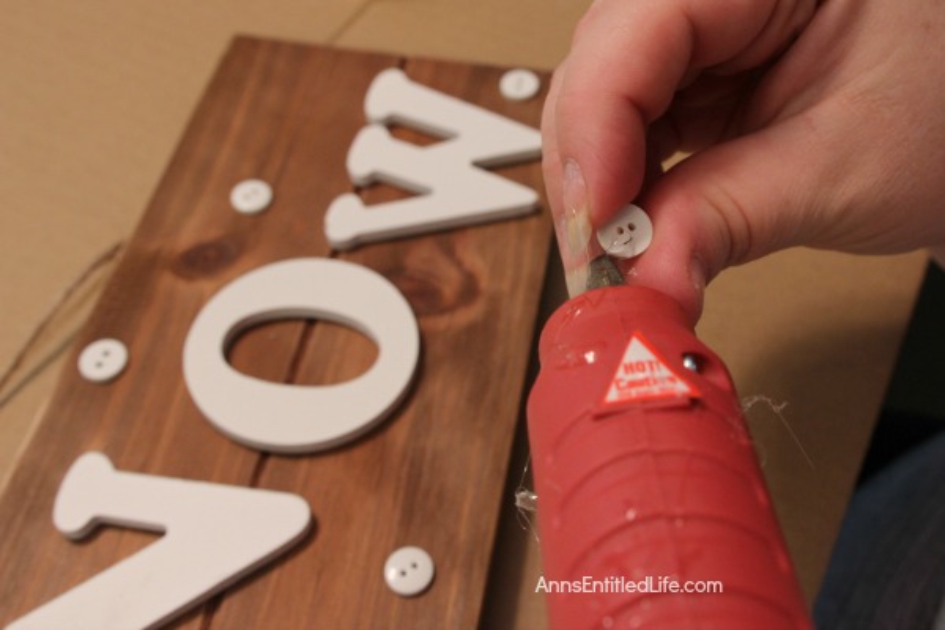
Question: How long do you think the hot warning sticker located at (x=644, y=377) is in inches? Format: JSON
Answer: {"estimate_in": 0.6}

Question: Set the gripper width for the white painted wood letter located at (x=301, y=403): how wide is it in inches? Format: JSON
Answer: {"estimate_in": 2.1}

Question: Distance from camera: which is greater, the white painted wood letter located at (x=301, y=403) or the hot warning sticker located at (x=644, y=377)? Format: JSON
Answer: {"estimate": "white painted wood letter"}

